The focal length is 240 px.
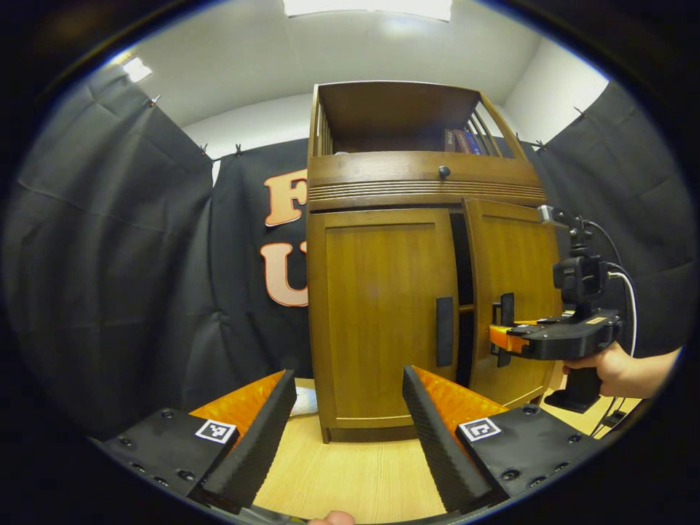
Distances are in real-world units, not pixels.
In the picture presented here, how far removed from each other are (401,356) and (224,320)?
88.9 cm

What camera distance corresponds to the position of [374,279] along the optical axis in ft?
1.41

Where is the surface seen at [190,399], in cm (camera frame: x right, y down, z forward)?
(-65.7, 63.8, 63.2)

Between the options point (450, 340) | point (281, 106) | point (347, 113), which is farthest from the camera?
point (281, 106)

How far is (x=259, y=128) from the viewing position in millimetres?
1394

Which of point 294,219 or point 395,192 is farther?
point 294,219

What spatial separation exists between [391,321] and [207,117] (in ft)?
9.70

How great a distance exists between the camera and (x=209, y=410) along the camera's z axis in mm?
75

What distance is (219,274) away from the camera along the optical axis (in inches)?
38.83

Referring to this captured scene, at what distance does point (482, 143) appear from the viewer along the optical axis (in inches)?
25.27

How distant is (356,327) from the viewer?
1.382 feet

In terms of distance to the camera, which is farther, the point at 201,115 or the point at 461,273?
the point at 201,115

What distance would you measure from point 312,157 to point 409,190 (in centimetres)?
23.9

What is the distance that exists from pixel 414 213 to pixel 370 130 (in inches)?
26.41

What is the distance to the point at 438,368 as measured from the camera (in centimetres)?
40.1

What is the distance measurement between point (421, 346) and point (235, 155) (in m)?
1.46

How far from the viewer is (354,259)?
43.6cm

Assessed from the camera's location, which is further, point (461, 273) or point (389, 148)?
point (389, 148)

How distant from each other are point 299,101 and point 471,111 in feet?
5.26

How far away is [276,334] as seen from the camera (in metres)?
1.07

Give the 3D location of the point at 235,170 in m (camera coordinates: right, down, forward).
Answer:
(-0.655, -0.602, 1.135)

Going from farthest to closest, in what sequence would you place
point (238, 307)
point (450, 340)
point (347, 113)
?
point (238, 307), point (347, 113), point (450, 340)

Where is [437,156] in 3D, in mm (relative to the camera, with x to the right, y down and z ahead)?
(200, -277, 458)
